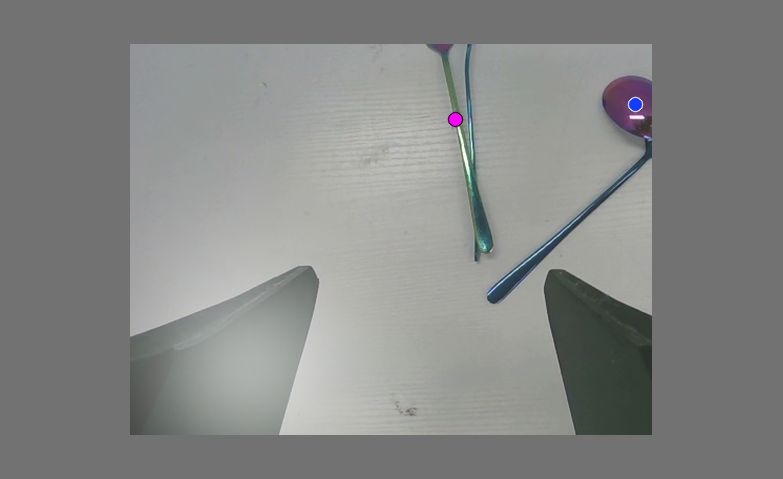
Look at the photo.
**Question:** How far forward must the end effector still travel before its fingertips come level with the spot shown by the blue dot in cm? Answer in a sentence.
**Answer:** In the gripper's forward direction, the gap from the tips to the spot shown by the blue dot measures 16.1 cm.

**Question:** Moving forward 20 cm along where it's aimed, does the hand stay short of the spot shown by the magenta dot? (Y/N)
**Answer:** N

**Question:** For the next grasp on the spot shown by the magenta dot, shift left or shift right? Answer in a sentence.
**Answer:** To grasp the spot shown by the magenta dot, the jaws have to slide right.

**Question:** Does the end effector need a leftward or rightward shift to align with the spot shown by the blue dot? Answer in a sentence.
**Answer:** In the photo, the spot shown by the blue dot is found to the right of the gripper.

